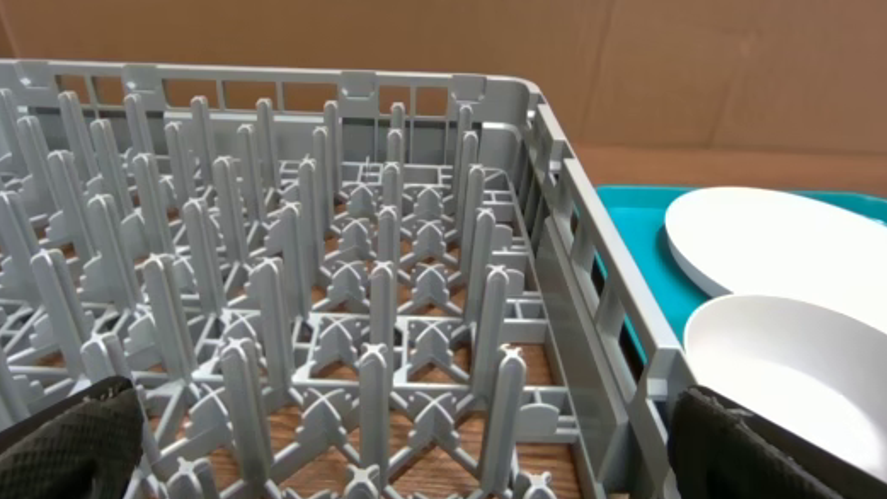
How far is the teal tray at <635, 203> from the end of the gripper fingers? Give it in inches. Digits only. 17.1
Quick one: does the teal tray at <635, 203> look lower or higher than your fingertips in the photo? higher
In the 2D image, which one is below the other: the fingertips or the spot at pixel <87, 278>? the fingertips
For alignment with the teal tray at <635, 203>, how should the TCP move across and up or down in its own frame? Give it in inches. right by 7.8, then down by 5.2
